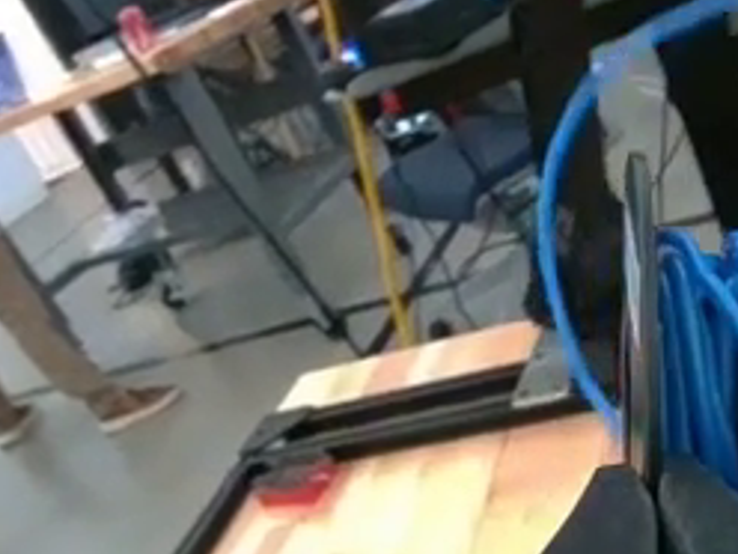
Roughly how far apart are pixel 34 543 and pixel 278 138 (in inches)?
64.75

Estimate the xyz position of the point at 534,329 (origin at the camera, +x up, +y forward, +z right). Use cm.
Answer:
(-5.1, 93.1, 16.2)

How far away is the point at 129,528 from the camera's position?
2.727 metres

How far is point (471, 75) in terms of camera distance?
109.9 cm

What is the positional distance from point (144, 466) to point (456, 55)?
2.227 meters

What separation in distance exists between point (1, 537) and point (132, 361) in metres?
0.971

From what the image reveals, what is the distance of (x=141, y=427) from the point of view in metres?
3.299

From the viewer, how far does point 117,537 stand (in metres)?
2.703

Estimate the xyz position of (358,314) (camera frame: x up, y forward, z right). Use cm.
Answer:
(-11.9, 310.8, -2.1)

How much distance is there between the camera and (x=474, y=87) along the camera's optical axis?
1.110 meters

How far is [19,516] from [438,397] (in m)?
2.565

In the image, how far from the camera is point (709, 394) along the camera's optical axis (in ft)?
0.374

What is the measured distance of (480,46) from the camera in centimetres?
109.3

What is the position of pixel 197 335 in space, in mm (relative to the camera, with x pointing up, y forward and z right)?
(-226, 3841, -624)

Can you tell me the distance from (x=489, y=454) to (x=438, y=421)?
75mm

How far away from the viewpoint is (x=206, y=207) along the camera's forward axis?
3784 mm

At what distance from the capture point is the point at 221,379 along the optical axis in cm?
334.2
